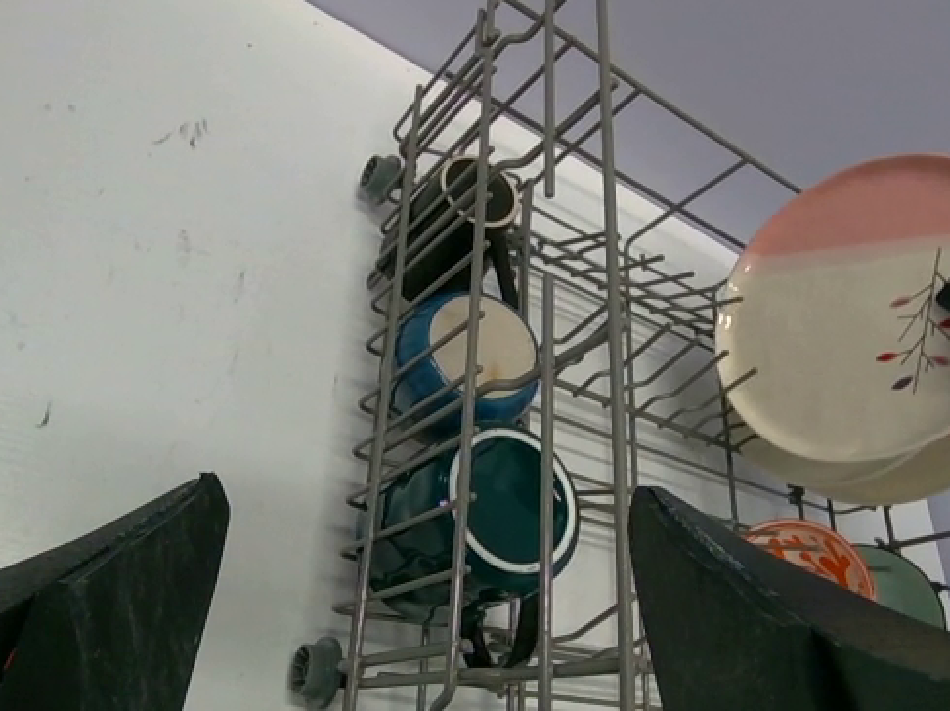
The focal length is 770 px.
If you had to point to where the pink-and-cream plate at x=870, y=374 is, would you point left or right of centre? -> Right.
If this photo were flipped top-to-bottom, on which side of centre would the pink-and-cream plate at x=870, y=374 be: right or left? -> Right.
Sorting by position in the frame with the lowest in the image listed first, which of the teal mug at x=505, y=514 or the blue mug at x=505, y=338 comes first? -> The teal mug.
